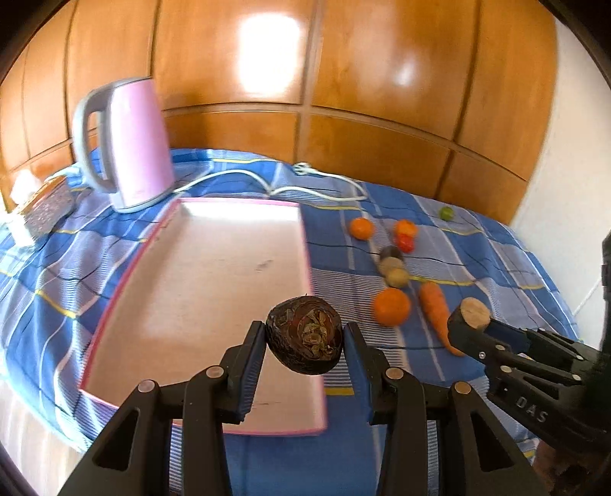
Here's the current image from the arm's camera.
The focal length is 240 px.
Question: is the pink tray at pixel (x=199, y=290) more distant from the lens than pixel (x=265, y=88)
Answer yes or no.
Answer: No.

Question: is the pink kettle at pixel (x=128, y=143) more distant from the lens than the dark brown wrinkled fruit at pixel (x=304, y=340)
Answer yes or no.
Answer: Yes.

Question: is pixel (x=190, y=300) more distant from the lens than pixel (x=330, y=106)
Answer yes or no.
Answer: No.

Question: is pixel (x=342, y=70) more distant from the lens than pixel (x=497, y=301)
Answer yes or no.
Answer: Yes.

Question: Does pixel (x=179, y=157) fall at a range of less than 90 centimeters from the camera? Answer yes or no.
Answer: Yes.

